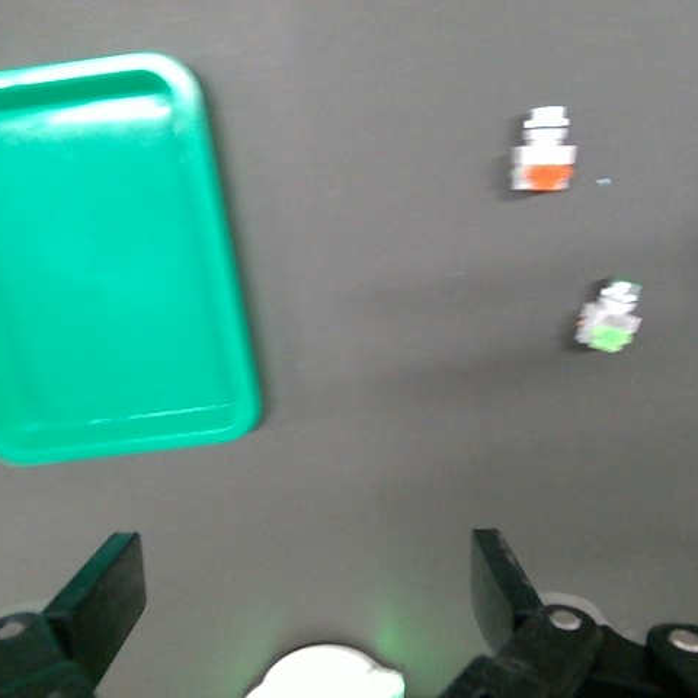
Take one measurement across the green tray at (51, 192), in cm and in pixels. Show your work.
Real size ≈ 33.4 cm
Edge pixels: (27, 68), (101, 455)
Apparent size = √((101 − 27)² + (455 − 68)²) = 394 px
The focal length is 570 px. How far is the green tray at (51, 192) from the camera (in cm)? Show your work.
Distance = focal length × real size ÷ apparent size = 570 × 33.4 ÷ 394 = 48.3 cm
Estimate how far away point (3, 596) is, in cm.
63.0
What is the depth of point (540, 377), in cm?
54.6
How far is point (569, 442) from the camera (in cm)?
57.1
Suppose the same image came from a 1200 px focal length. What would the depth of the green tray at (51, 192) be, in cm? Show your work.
Distance = focal length × real size ÷ apparent size = 1200 × 33.4 ÷ 394 = 101.7 cm
